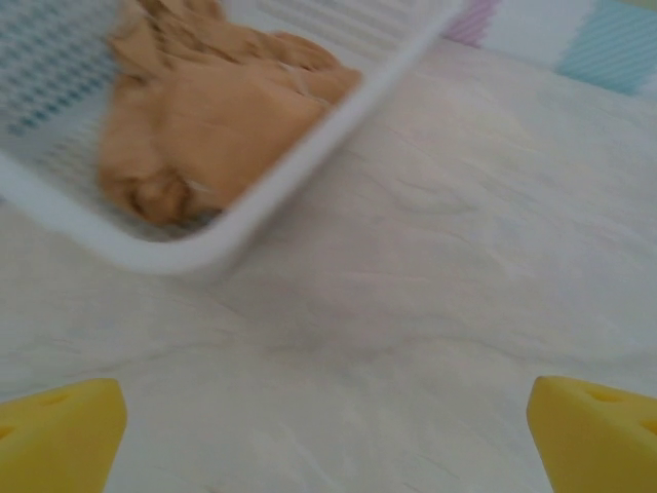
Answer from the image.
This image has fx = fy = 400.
Estimate the true distance between the white basket located at (339, 125) and the tan-orange garment located at (227, 123). (in m) Reply in plain English.
Roughly 0.070 metres.

0.1 metres — is the tan-orange garment located at (227, 123) closer than that to the camera? Return a boolean.
false

Judging from the image, how far is pixel (428, 248) from pixel (118, 315)? (in m) Reply in plain English.
~0.217 metres

Judging by depth only, is pixel (111, 111) nearer to the viewer than the white basket located at (339, 125)? Return a boolean.
false

Depth-wise, which is further back, pixel (118, 315) or pixel (448, 247)? Reply in plain English.
pixel (448, 247)

